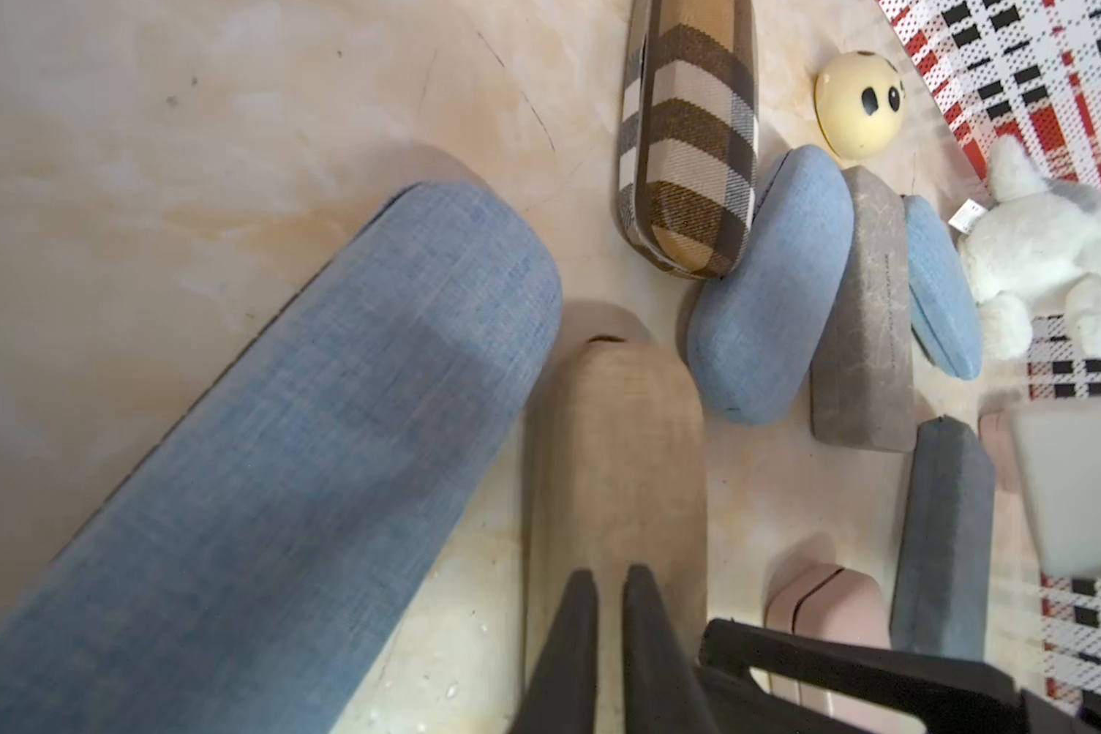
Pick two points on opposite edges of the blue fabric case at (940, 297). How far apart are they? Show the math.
Real size ≈ 13.8 cm
Opposite edges: (926, 201), (953, 376)
Size in the image = √((953 − 926)² + (376 − 201)²) = 177 px
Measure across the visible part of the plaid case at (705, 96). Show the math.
Real size ≈ 5.8 cm
Opposite edges: (624, 93), (756, 99)
Size in the image = √((756 − 624)² + (99 − 93)²) = 132 px
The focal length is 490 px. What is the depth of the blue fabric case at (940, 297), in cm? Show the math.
Depth = focal length × real size / size in the image = 490 × 13.8 / 177 = 38.2 cm
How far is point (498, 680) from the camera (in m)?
0.157
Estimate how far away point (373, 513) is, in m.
0.110
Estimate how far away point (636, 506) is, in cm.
15.2
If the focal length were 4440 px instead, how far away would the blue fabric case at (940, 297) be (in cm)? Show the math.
Depth = focal length × real size / size in the image = 4440 × 13.8 / 177 = 346.2 cm
